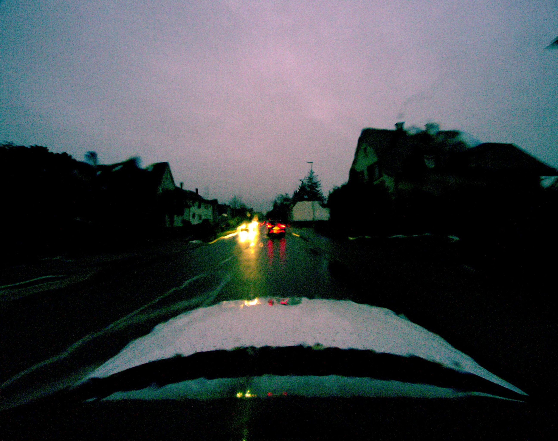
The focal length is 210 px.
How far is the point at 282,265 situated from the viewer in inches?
289

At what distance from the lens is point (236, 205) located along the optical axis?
69359 mm

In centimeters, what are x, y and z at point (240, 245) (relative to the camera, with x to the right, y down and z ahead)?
(-270, 168, 1338)

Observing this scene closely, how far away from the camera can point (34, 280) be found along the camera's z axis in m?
5.99

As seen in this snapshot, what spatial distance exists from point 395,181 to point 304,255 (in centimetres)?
1201

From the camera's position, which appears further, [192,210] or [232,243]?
[192,210]

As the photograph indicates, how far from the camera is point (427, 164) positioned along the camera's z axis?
17.2m

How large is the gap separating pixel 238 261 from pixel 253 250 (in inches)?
123

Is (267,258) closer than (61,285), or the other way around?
(61,285)

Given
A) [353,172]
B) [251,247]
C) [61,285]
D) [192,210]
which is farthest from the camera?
[192,210]

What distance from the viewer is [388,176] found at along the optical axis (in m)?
17.6

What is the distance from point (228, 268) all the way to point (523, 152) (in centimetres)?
3090

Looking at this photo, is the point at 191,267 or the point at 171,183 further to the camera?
the point at 171,183

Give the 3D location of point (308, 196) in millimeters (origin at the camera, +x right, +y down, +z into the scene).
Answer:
(7877, -6871, 63285)

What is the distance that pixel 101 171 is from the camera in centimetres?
2630

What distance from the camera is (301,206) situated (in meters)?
62.1

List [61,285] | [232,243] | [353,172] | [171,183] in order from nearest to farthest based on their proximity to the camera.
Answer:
[61,285] → [232,243] → [353,172] → [171,183]

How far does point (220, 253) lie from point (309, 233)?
1308cm

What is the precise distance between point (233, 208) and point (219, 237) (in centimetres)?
4939

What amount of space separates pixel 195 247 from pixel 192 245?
129 centimetres

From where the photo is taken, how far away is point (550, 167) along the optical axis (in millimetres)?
19196

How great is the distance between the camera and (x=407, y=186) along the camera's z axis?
55.1 ft

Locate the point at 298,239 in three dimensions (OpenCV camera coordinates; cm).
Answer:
(448, 610, 6198)
